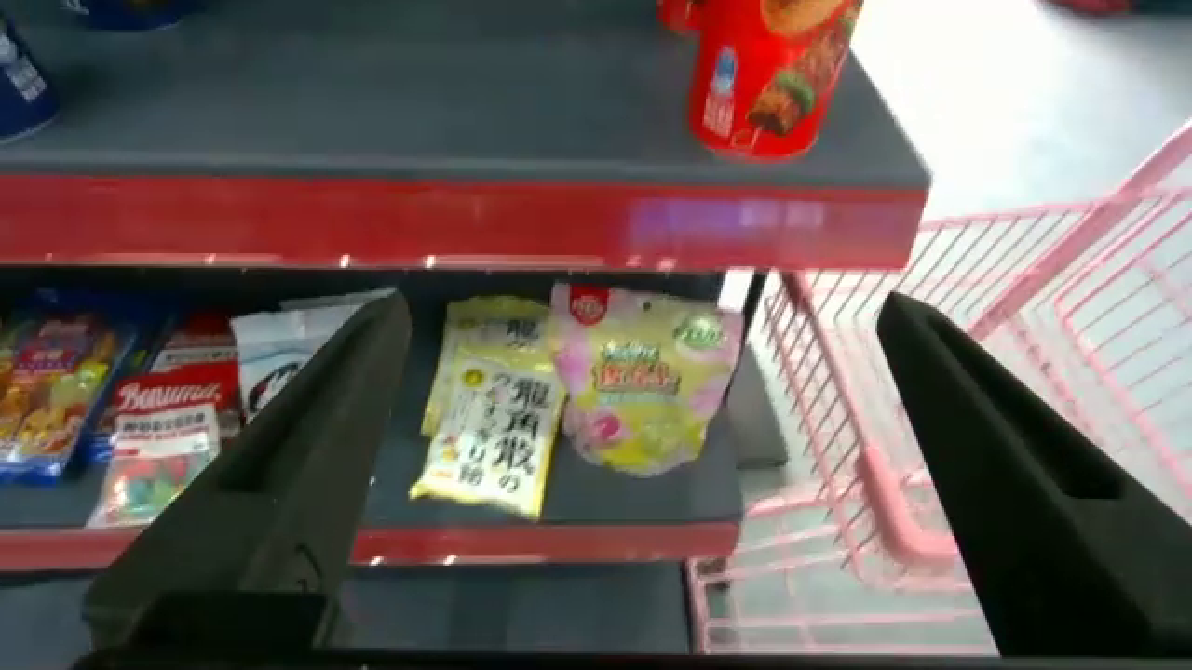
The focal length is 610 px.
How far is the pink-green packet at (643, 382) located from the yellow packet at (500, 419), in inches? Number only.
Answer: 6.8
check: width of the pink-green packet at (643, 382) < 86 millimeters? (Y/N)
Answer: N
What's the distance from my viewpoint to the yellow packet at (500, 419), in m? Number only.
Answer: 0.646
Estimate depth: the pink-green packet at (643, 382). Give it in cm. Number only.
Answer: 56.0
